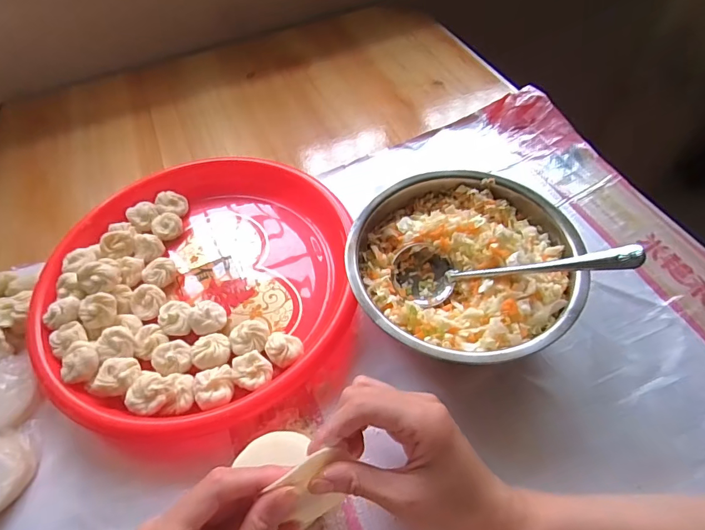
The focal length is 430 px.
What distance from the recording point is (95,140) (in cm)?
58.4

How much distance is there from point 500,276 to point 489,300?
0.082ft

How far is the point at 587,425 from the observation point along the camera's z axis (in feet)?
1.076

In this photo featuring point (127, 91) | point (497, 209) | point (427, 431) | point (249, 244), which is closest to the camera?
point (427, 431)

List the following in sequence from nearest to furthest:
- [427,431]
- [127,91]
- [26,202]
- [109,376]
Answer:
[427,431] → [109,376] → [26,202] → [127,91]

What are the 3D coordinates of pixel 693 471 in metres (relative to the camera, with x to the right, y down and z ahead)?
(0.247, 0.149, 0.308)

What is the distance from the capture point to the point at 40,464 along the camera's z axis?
13.32 inches

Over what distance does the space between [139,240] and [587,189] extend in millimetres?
487

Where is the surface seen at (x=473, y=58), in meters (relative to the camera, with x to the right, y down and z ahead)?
(0.185, -0.315, 0.650)

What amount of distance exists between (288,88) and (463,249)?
0.417m

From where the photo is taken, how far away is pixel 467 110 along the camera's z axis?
56.1cm

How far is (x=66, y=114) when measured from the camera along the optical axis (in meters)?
0.624

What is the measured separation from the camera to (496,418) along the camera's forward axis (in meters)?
0.345

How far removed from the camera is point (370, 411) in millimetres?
248

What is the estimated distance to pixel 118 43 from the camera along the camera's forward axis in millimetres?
673

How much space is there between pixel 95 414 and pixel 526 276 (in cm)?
34.9

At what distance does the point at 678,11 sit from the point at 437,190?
1248 millimetres

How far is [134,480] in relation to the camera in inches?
12.94

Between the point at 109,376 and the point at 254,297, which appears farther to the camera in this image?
the point at 254,297

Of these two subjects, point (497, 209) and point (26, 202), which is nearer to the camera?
point (497, 209)

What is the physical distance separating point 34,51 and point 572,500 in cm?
82.9

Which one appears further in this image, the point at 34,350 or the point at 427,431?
the point at 34,350

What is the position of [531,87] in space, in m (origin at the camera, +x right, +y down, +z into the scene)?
(0.231, -0.229, 0.551)
